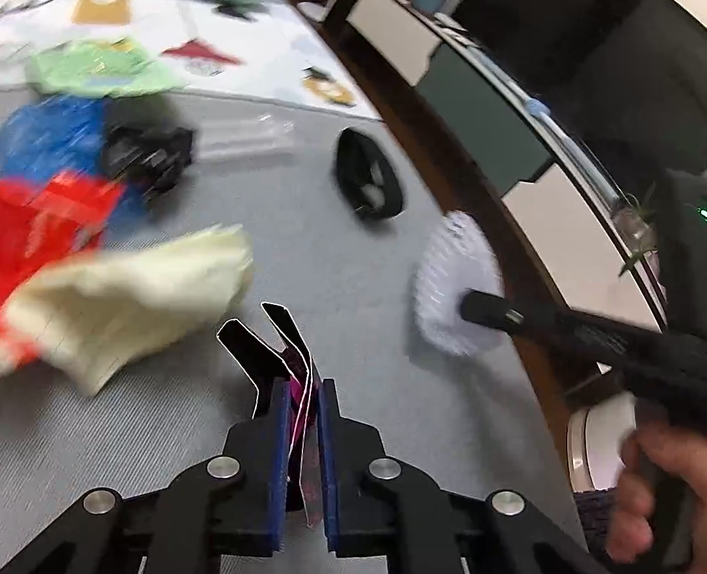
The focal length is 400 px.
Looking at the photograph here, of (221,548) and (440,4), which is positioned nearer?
(221,548)

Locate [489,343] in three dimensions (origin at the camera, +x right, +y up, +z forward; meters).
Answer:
(0.091, -0.037, 0.255)

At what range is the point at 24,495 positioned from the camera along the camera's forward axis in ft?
0.296

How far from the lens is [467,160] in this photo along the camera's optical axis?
4.197 feet

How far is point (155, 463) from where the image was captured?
12.7 cm

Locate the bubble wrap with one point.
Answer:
(455, 270)

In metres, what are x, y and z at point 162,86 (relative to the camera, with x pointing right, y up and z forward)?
(-0.121, 0.134, 0.217)

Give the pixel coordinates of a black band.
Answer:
(367, 185)

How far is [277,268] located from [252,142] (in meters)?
0.107

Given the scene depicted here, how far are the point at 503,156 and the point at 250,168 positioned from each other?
1073 mm

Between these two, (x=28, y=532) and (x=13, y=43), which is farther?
(x=13, y=43)

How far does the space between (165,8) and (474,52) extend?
1247 millimetres

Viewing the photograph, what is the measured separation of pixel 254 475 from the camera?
0.255 feet

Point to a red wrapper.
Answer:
[45, 231]

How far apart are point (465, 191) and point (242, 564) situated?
4.380ft

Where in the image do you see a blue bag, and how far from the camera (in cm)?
(58,133), 14.8 cm

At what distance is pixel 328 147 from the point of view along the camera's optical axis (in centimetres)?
30.9

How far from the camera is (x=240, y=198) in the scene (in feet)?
0.744

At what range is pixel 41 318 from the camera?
0.105 m

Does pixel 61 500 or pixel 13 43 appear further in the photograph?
pixel 13 43

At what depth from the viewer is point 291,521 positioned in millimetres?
142
